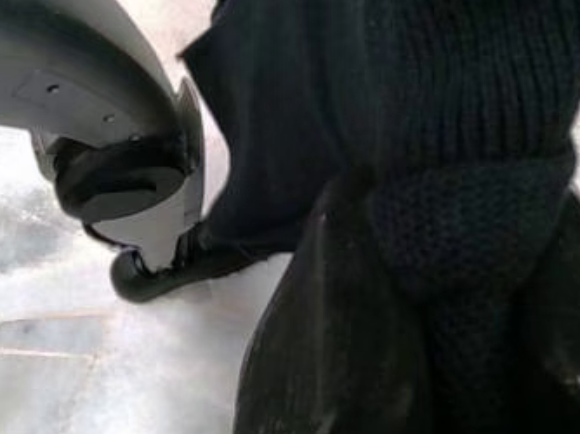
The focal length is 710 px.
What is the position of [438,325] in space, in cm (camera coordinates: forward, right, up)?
(6.2, 1.3, -1.0)

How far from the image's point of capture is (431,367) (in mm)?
62

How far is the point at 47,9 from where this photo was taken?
0.950ft

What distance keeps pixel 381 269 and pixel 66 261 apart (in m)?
0.779

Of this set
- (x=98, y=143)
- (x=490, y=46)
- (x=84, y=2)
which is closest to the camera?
(x=490, y=46)

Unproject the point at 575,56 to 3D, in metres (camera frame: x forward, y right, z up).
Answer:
(0.059, 0.025, 0.014)

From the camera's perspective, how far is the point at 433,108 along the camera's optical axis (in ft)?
0.205

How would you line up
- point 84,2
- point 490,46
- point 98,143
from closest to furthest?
1. point 490,46
2. point 84,2
3. point 98,143

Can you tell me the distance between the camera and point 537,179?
0.197 feet

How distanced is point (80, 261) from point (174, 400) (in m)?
0.189

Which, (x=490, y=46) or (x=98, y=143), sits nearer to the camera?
(x=490, y=46)

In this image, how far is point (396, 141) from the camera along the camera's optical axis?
0.066 metres

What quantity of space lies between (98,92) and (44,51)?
0.045 metres

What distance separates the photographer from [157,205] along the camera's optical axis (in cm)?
46.2

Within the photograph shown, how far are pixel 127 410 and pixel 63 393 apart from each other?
72 mm

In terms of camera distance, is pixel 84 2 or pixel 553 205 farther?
pixel 84 2

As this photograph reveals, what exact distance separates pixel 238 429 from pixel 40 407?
29.65 inches

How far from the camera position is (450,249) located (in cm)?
6.1

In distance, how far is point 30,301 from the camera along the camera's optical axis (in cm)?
79.2

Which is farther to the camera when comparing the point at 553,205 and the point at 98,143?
the point at 98,143

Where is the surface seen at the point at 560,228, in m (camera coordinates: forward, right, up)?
(0.064, 0.025, -0.001)

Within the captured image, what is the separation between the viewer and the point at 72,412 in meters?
0.744
